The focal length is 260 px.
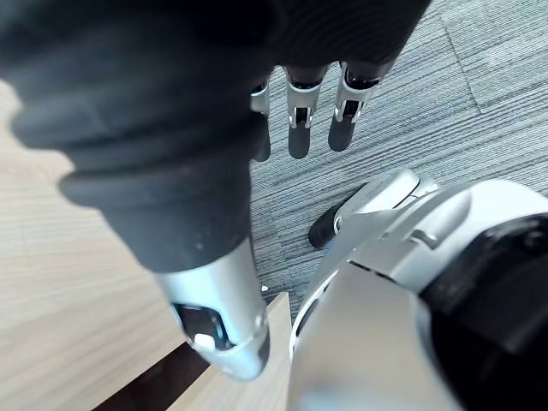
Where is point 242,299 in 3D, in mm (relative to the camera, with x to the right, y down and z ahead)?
(-6, 21, 65)

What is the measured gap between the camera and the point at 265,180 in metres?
0.633

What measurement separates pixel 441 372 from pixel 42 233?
31.3 cm

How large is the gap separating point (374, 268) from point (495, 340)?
0.143ft

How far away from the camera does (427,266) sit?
97 mm

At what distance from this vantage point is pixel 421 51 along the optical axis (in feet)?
1.740

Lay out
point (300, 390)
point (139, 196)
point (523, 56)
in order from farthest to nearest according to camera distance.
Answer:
1. point (523, 56)
2. point (300, 390)
3. point (139, 196)

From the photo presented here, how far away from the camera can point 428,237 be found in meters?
0.103

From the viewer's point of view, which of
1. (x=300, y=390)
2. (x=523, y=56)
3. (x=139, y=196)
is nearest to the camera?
(x=139, y=196)

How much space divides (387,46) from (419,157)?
1.789 feet

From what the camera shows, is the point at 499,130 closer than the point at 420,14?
No

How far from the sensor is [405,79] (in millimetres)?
540

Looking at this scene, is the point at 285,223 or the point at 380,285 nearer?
the point at 380,285

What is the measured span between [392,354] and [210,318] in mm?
56

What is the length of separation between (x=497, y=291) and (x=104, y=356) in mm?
297

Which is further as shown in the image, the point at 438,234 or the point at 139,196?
the point at 438,234

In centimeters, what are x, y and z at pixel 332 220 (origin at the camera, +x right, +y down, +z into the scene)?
(13.4, 1.0, 53.1)

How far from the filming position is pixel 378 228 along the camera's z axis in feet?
0.481

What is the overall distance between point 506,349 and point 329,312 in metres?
0.052

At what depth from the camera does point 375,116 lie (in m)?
0.557

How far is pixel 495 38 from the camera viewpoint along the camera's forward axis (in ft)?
1.609

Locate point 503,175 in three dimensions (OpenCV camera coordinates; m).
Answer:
(0.451, -0.075, 0.490)

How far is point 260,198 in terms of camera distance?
0.636 metres
